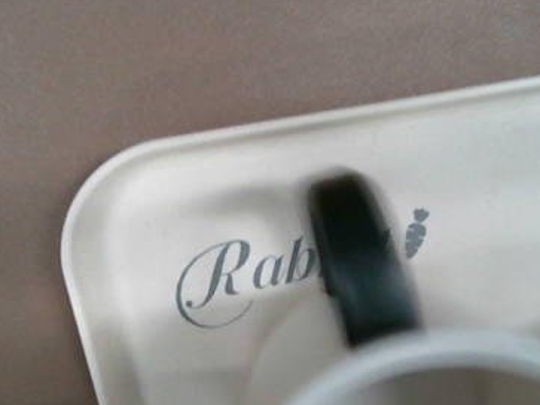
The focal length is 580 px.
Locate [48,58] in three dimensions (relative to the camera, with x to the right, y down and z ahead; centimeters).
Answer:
(-6.3, -4.1, 17.0)

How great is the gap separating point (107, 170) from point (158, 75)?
1.26 inches

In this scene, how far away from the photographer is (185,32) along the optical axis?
6.87 inches

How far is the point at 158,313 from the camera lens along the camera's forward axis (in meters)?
0.18

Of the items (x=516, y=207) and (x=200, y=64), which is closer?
(x=200, y=64)

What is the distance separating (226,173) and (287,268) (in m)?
0.04

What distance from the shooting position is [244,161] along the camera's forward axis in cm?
17.8

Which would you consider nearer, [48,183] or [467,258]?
[48,183]

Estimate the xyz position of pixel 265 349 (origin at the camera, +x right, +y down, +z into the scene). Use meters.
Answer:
(-0.001, 0.047, 0.182)

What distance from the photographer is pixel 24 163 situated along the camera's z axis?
172 mm

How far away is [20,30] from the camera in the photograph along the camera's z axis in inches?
6.60

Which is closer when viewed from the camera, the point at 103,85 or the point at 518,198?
the point at 103,85

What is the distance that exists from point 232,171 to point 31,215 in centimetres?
6.2

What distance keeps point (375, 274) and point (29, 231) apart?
10.5 cm

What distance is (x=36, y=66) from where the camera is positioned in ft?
0.56

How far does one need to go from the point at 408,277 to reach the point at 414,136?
0.05 m

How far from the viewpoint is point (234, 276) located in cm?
18.2

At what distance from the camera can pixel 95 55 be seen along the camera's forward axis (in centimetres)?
17.2

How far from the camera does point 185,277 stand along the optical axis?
0.589 ft

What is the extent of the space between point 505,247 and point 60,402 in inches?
6.25

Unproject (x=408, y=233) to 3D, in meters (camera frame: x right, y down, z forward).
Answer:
(0.046, 0.010, 0.191)
